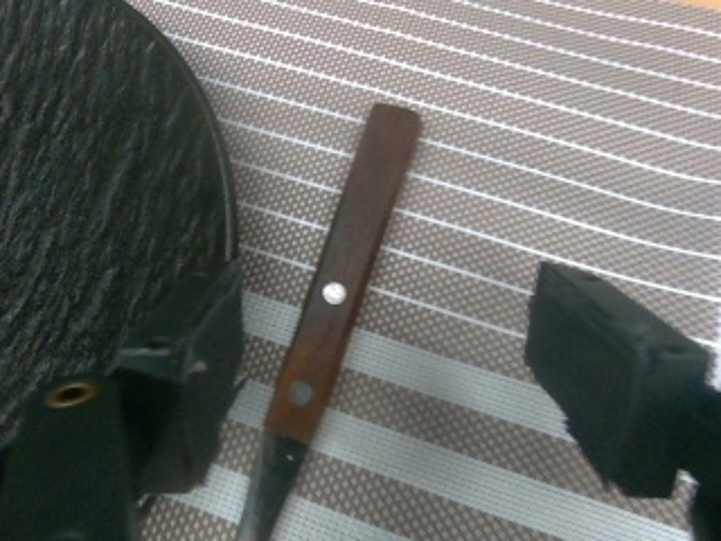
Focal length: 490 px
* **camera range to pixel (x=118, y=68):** 5.2 inches
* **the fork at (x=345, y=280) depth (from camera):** 5.0 inches
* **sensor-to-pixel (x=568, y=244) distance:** 5.5 inches
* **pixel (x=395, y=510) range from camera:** 4.6 inches
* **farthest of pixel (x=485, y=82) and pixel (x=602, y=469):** Pixel (x=485, y=82)
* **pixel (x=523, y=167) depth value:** 5.8 inches
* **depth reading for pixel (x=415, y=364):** 5.1 inches
